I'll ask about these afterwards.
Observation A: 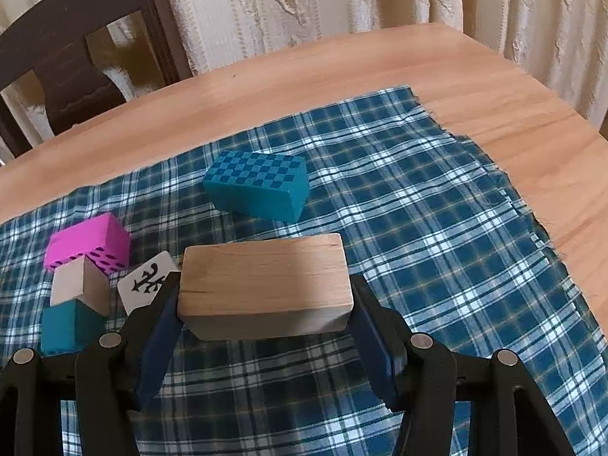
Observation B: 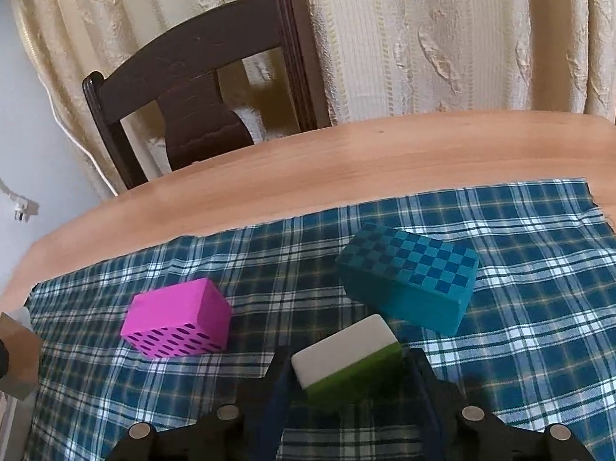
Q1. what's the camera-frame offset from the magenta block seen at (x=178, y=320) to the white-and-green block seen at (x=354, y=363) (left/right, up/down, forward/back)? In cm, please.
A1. right 8.5 centimeters, down 0.9 centimeters, back 2.8 centimeters

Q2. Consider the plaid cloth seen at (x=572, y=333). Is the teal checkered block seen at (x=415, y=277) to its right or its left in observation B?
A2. left

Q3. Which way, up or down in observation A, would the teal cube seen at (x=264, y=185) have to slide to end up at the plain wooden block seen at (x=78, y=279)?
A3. down

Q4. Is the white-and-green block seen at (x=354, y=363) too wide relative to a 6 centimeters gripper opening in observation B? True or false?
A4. false

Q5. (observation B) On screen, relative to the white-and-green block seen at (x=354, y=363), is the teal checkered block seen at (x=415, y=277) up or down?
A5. up

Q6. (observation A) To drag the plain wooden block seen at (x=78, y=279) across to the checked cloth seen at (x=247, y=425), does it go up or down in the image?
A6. down

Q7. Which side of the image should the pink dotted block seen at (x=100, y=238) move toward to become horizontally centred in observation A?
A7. right

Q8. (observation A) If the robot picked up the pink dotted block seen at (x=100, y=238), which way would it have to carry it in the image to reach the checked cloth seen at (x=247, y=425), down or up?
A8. down

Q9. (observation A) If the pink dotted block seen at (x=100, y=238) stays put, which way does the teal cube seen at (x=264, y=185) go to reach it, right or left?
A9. left

